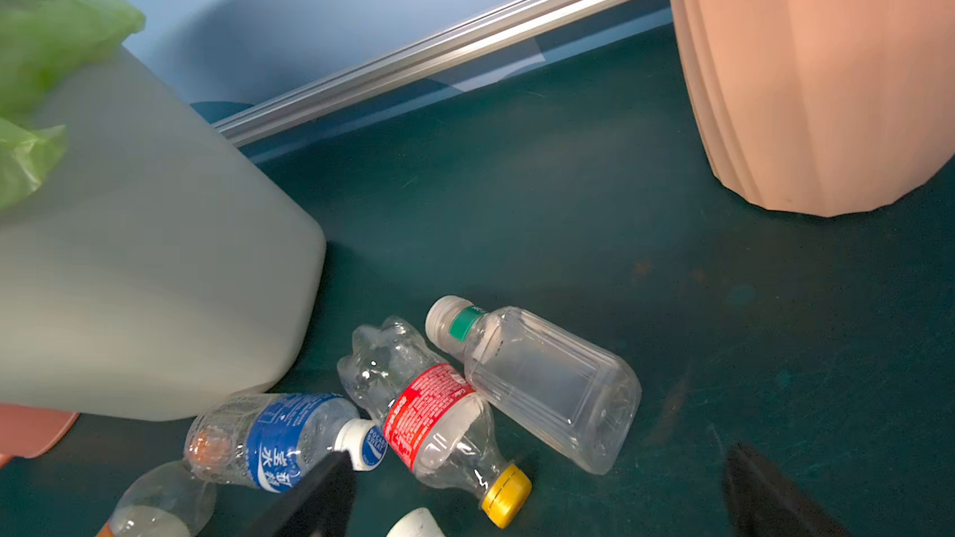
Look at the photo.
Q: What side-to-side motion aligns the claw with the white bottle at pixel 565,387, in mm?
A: right by 23
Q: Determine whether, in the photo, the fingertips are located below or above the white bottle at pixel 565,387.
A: below
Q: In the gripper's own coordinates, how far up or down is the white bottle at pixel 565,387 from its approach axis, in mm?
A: down by 70
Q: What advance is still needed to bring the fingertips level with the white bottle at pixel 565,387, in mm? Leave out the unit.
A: 95
